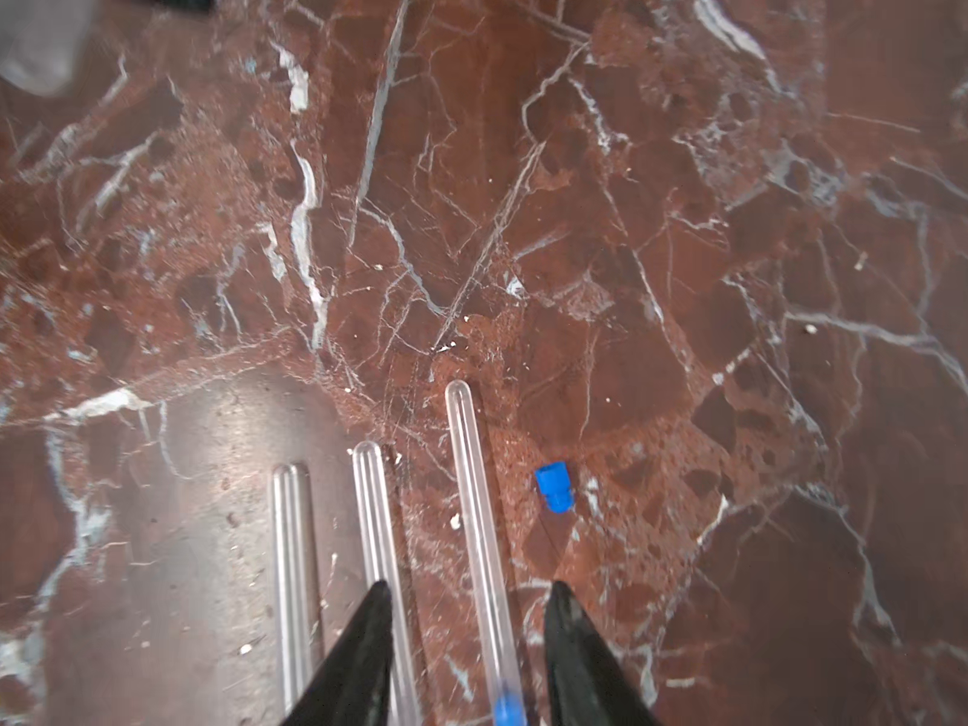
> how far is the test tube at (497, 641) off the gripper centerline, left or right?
right by 1.4 cm
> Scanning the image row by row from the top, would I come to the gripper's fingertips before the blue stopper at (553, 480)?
no
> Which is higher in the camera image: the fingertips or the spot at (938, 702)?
the fingertips
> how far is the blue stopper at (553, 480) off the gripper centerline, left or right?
right by 4.2 cm
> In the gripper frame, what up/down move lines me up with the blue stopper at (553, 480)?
down by 4.7 cm
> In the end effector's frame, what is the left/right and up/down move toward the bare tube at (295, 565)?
left by 8.6 cm, down by 8.7 cm
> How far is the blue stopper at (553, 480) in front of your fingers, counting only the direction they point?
9.3 cm
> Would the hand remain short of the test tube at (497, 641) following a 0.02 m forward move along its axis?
yes
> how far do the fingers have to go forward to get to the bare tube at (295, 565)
7.8 cm
